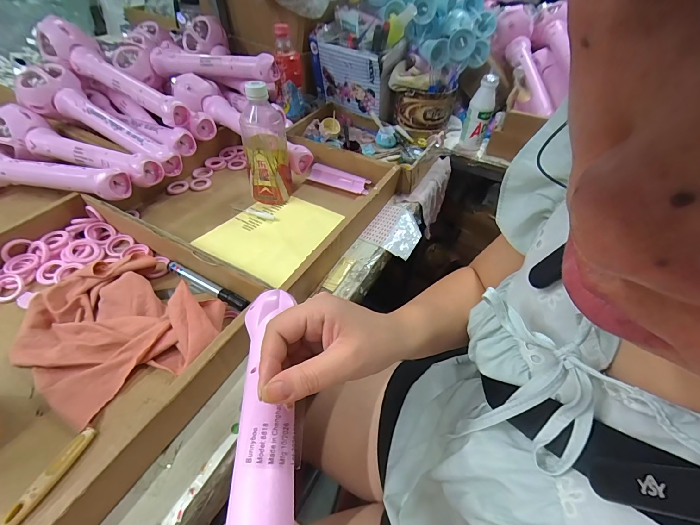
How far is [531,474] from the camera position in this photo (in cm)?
20.4

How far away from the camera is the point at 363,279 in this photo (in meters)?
0.47

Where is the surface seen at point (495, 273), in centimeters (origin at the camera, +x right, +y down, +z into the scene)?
(14.9, 1.1, 33.5)

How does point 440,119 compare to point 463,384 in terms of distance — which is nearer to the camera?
point 463,384

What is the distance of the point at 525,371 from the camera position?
24.0cm

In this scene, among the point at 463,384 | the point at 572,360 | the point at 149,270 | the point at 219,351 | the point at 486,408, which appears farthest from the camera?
the point at 149,270

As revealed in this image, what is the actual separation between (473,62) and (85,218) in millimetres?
799

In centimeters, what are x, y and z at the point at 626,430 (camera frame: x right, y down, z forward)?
(14.8, 9.0, 17.5)

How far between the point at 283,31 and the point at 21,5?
51.74 inches

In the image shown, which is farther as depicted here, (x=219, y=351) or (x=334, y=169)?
(x=334, y=169)

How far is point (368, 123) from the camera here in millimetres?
775

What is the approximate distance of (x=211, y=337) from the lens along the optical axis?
35.5 cm

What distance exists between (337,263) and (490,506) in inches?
13.03

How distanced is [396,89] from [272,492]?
72.3 centimetres

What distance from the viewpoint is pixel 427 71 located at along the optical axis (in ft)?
2.21

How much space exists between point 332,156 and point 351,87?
0.21m

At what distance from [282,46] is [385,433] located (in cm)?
71.4

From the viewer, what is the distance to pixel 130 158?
0.49 meters

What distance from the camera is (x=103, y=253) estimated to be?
1.536 ft

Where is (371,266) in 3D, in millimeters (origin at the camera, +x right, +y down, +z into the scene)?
(32, 6, 489)

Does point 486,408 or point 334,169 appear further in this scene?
point 334,169

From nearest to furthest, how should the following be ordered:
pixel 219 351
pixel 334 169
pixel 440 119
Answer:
pixel 219 351 → pixel 334 169 → pixel 440 119

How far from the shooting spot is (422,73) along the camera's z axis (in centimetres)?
67.2
